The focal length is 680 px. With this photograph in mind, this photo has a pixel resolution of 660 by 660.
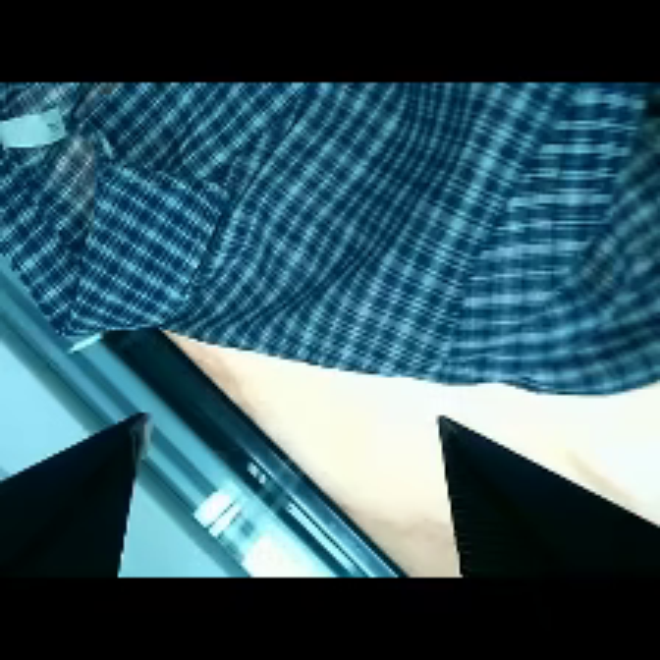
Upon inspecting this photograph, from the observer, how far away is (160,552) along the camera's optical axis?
0.416 meters

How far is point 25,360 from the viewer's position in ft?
1.394

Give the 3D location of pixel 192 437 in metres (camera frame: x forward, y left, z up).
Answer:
(0.402, 0.055, -0.043)

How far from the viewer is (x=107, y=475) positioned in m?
0.135

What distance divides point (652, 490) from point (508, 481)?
25.5 cm

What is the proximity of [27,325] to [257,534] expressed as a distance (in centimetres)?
19.2

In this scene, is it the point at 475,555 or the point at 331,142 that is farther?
the point at 331,142

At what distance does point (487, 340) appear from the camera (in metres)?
0.330

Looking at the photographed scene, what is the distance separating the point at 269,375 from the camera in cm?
38.1

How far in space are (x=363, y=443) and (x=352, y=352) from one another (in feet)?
0.184

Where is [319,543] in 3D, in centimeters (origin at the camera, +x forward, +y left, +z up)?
(38.8, -1.9, -10.2)

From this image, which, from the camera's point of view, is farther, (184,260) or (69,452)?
(184,260)

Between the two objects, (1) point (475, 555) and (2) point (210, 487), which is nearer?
(1) point (475, 555)

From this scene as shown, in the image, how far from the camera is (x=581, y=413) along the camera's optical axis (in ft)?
1.106

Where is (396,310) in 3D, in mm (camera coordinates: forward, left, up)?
(336, -55, 27)

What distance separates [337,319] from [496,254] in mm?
83

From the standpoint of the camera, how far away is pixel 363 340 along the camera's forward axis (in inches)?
13.54

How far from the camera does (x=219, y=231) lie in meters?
0.358

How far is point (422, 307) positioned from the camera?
33.3cm

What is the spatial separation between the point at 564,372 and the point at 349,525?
0.143 m

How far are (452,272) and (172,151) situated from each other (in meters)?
0.165
